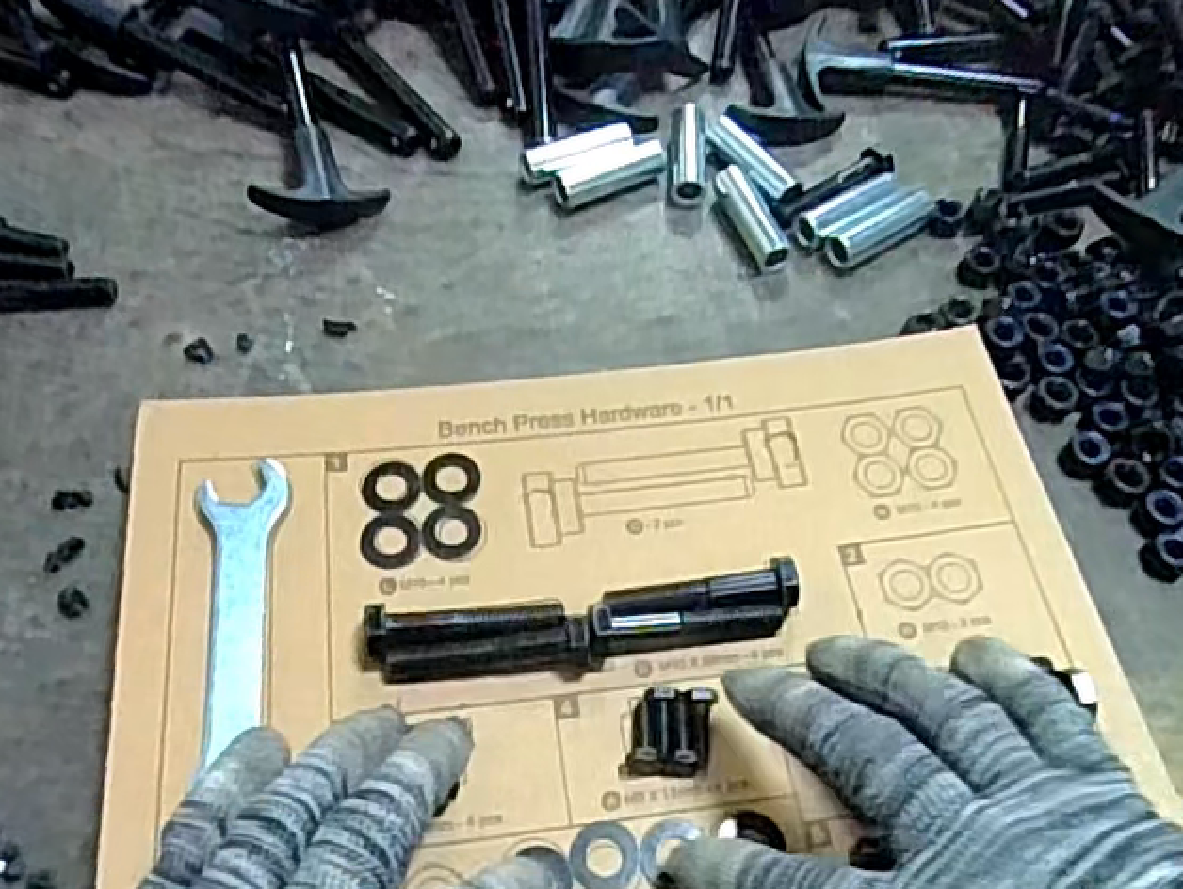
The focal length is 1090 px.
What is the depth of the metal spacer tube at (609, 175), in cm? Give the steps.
Edge pixels: (553, 192), (664, 150)
True size ≈ 5.3 cm
Apparent size = √((664 - 553)² + (192 - 150)²) = 119 px
Distance = focal length × true size / apparent size = 1090 × 5.3 / 119 = 48.5 cm
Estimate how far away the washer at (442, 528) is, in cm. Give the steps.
Edge pixels: (421, 532), (482, 532)
True size ≈ 2.0 cm
Apparent size = 482 - 421 = 61 px
Distance = focal length × true size / apparent size = 1090 × 2.0 / 61 = 35.7 cm
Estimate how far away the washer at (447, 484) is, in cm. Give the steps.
Edge pixels: (422, 478), (481, 478)
True size ≈ 2.0 cm
Apparent size = 481 - 422 = 59 px
Distance = focal length × true size / apparent size = 1090 × 2.0 / 59 = 36.9 cm
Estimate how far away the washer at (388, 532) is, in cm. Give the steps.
Edge pixels: (359, 542), (420, 542)
True size ≈ 2.0 cm
Apparent size = 420 - 359 = 61 px
Distance = focal length × true size / apparent size = 1090 × 2.0 / 61 = 35.7 cm
